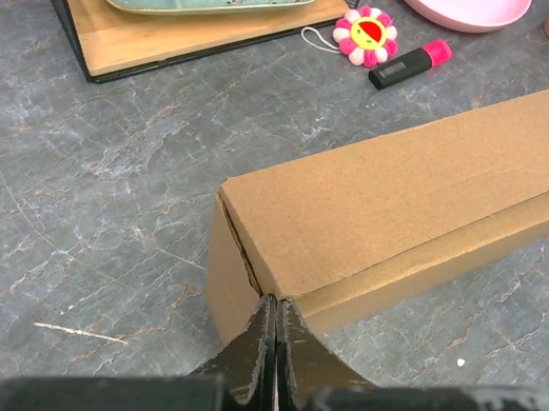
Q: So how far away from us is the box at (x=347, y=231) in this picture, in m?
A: 0.164 m
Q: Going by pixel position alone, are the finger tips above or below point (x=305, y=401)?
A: above
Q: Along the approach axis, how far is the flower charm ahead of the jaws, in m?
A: 0.382 m
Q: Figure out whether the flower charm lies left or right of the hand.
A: right
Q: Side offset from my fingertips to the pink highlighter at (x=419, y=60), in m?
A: 0.153 m to the right
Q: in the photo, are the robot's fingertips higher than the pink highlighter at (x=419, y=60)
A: no
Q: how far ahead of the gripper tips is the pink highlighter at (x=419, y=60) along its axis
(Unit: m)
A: 0.366 m
